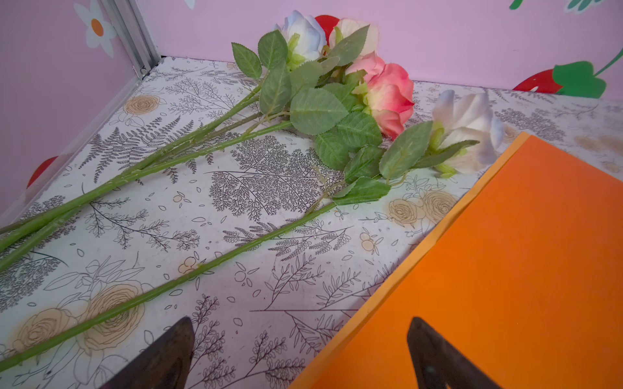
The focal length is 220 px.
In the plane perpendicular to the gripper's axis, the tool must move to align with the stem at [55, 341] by 154 mm to the left and 45 mm down.
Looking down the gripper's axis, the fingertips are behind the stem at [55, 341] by 26 mm.
